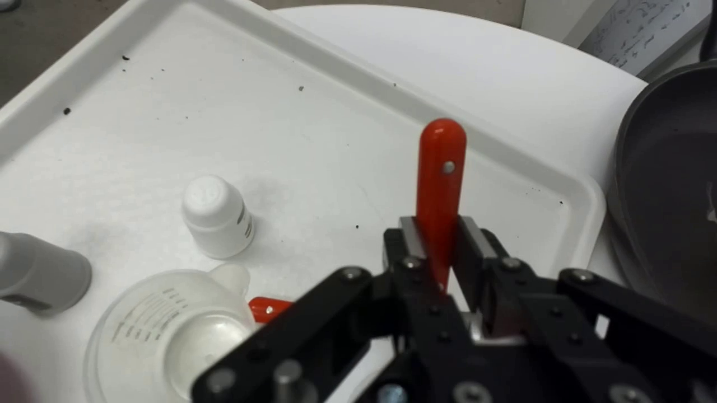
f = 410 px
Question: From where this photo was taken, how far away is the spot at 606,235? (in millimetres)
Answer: Approximately 352 millimetres.

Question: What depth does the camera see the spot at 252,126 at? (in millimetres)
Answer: Close to 357 millimetres.

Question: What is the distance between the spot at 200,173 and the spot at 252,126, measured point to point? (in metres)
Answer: Somewhere around 0.060 metres.

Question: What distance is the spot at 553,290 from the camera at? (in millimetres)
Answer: Looks like 122 millimetres.

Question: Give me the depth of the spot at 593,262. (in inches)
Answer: Approximately 13.5 inches.

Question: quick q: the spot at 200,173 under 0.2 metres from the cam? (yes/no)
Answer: no

